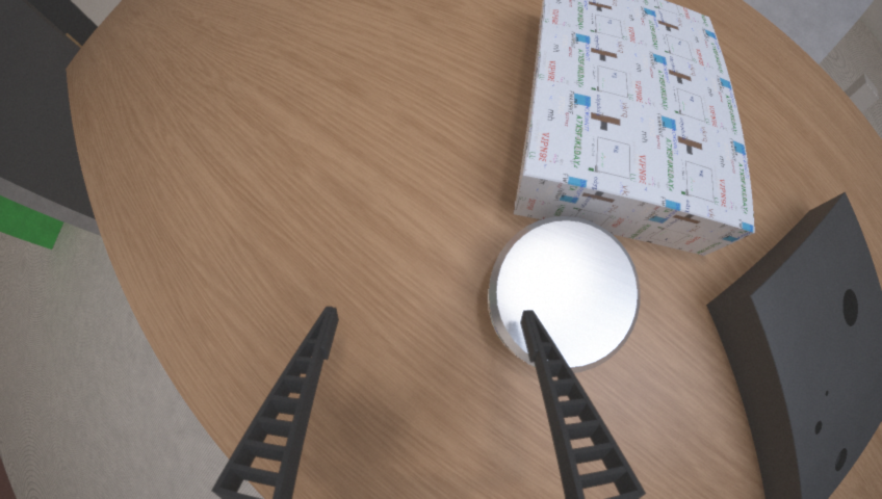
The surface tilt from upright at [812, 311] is 90°.
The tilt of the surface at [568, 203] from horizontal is 90°.
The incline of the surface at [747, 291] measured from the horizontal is 89°.
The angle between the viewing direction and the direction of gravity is 15°.
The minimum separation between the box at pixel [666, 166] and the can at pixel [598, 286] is 0.6 centimetres.
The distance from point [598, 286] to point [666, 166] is 7.5 centimetres.
